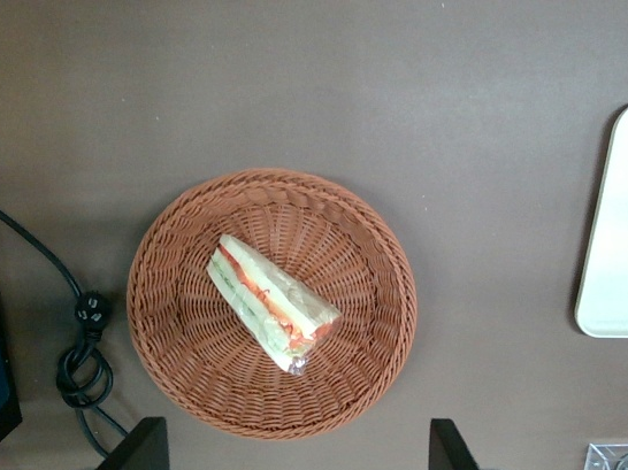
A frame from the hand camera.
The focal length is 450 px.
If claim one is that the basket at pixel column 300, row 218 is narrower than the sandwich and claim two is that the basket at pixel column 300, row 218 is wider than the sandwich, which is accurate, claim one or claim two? claim two
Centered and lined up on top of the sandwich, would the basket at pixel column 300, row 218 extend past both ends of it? yes
